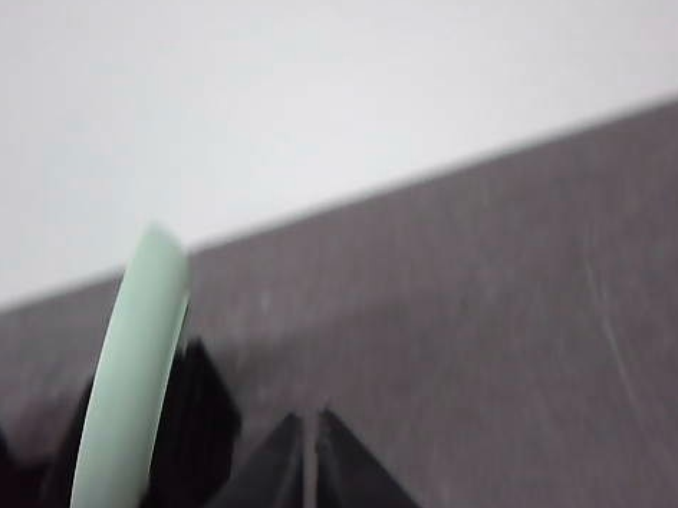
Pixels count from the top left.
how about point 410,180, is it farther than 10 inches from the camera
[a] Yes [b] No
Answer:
a
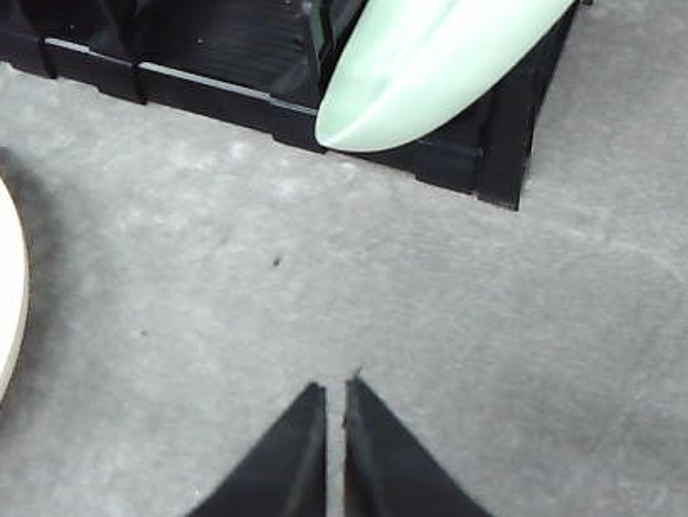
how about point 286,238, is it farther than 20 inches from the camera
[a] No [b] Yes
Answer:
a
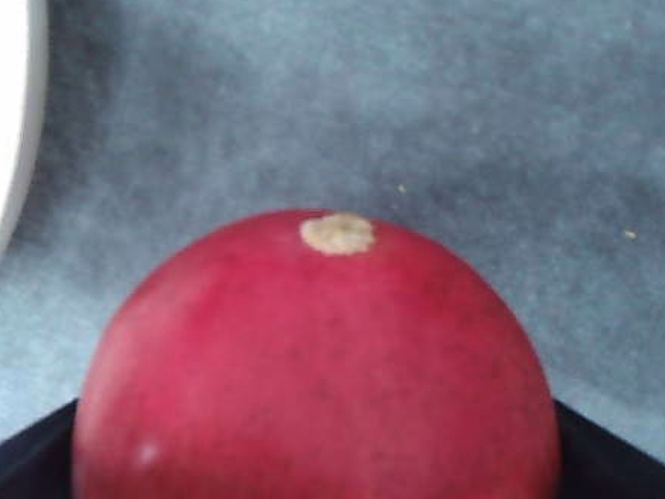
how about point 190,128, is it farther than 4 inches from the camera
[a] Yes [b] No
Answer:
a
